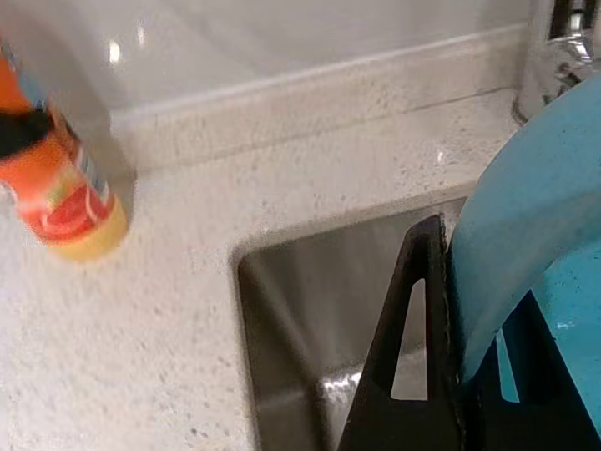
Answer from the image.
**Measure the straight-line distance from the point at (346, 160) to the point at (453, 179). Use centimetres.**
~8.6 centimetres

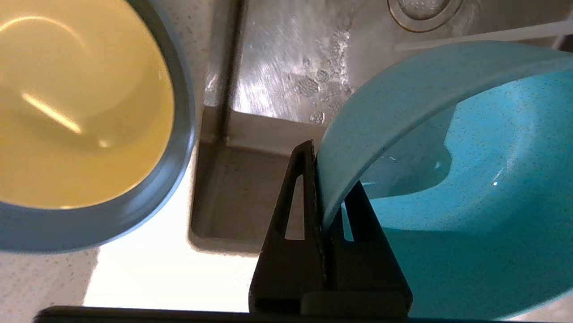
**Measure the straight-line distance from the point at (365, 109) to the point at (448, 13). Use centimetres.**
~41.2 centimetres

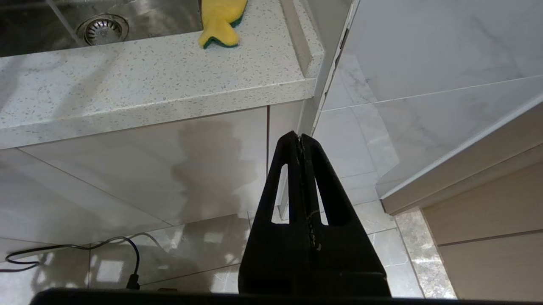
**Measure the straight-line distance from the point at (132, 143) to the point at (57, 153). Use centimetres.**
~10.4 centimetres

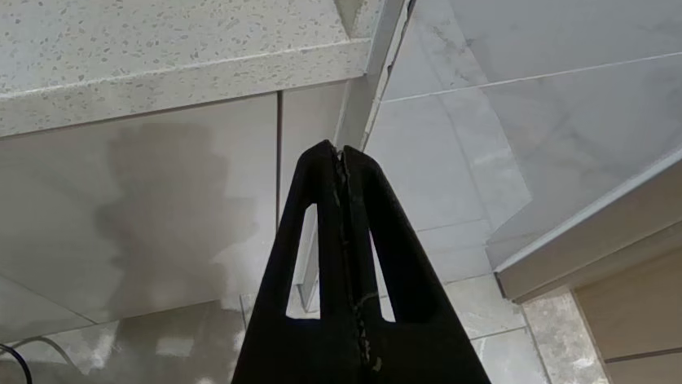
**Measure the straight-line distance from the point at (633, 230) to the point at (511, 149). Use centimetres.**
~29.3 centimetres

